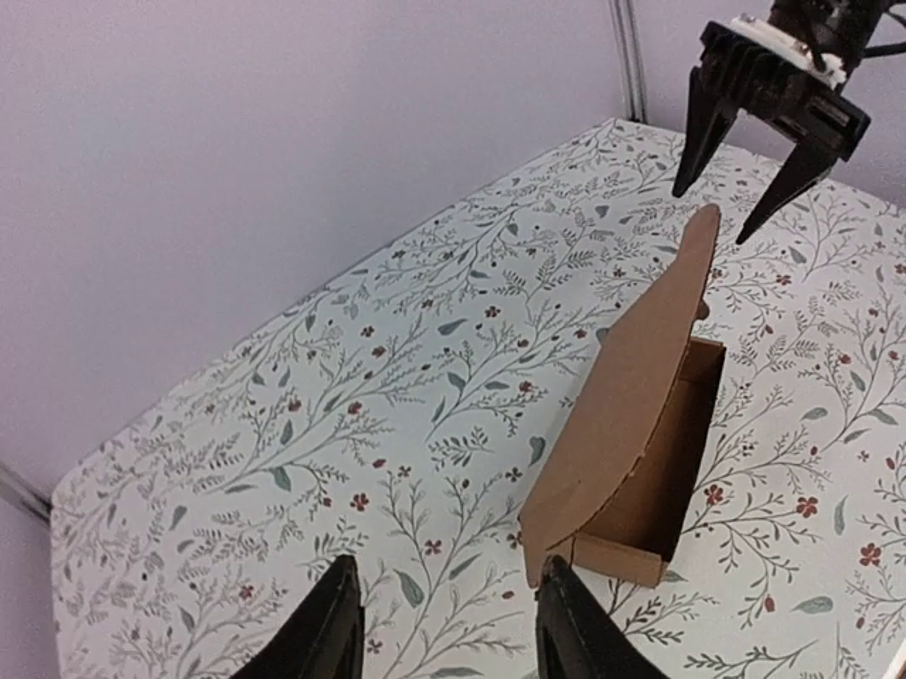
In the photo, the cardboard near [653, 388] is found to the right of the gripper.
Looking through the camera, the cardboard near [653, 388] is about 0.200 m away.
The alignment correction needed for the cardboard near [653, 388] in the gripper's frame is 0.090 m to the right and 0.020 m down.
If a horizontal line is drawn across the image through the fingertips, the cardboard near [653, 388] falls above it.
